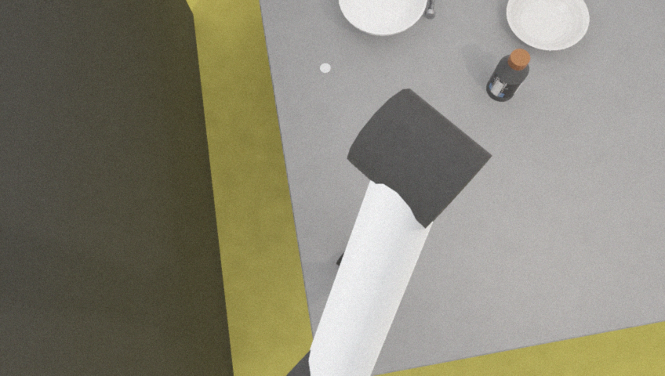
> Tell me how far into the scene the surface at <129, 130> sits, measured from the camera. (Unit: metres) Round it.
About 0.93 m.
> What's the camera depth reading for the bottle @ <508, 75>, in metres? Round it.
0.75 m from the camera.
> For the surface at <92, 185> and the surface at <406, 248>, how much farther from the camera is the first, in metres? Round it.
The surface at <92, 185> sits 0.46 m further back.
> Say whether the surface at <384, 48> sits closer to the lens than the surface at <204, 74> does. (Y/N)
Y
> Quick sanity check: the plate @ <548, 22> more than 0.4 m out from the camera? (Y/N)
Y
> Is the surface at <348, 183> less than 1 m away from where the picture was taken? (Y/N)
Y
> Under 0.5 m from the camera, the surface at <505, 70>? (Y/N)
N
